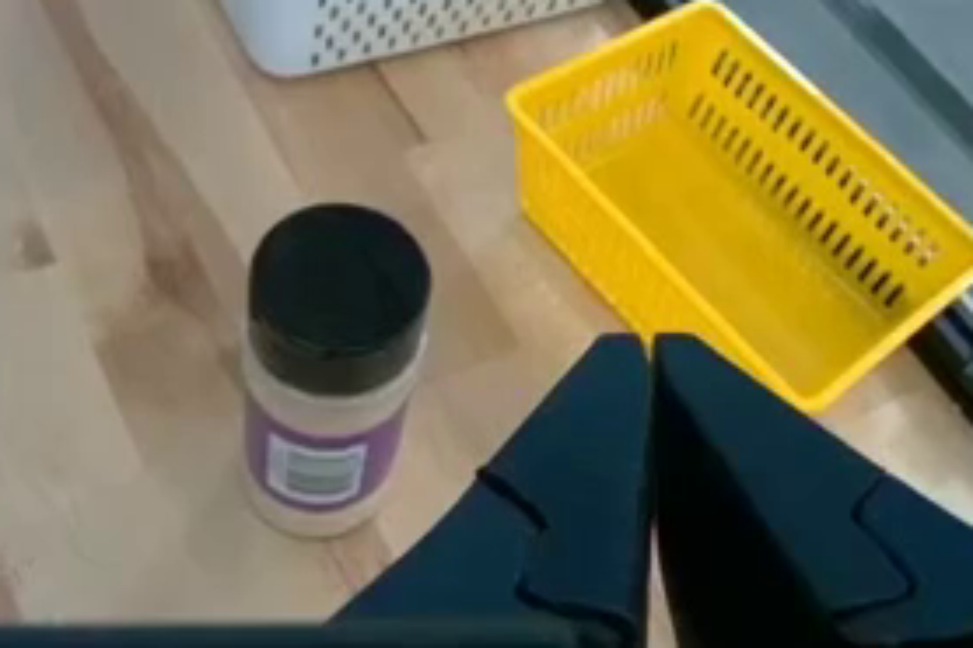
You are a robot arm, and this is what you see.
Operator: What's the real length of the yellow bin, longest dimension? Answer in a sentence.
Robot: It's 16.0 centimetres long.
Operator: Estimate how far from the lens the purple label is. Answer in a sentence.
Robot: The camera is 31.7 centimetres from the purple label.
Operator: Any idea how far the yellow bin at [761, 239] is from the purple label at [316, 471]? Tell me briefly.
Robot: Around 21.0 centimetres.
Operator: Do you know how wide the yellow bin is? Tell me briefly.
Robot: Roughly 11.4 centimetres.
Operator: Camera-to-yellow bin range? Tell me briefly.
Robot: Looks like 45.5 centimetres.
